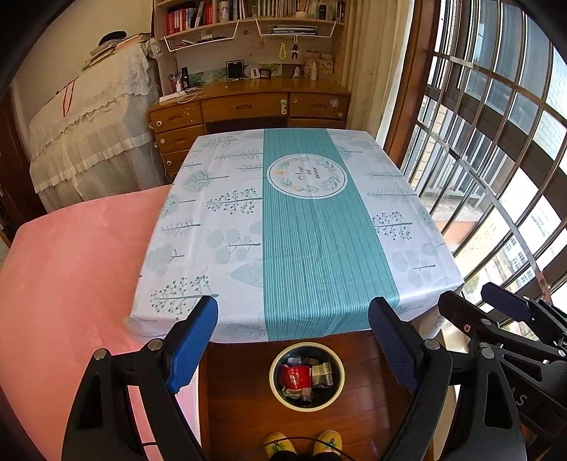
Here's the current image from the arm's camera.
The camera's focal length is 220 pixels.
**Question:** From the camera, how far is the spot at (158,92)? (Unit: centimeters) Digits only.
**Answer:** 104.1

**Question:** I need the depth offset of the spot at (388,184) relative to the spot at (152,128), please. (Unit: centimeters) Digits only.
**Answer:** -53.4

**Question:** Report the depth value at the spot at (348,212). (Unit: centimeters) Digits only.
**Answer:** 47.5

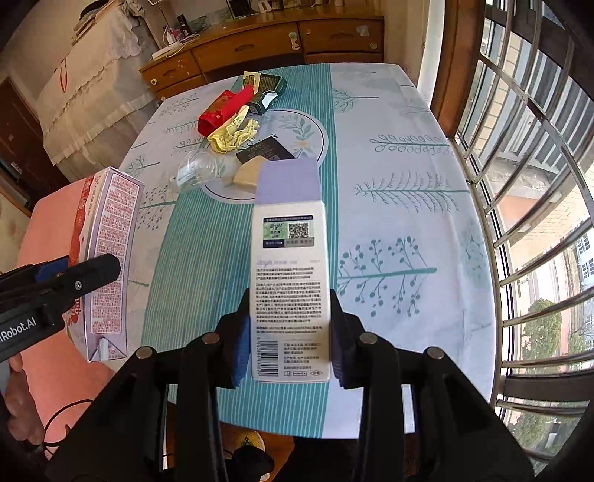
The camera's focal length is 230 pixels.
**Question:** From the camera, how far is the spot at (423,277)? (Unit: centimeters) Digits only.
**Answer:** 20.2

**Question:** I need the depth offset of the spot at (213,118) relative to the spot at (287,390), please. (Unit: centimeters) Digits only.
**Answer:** 13.2

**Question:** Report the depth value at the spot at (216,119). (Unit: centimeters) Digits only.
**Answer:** 31.5

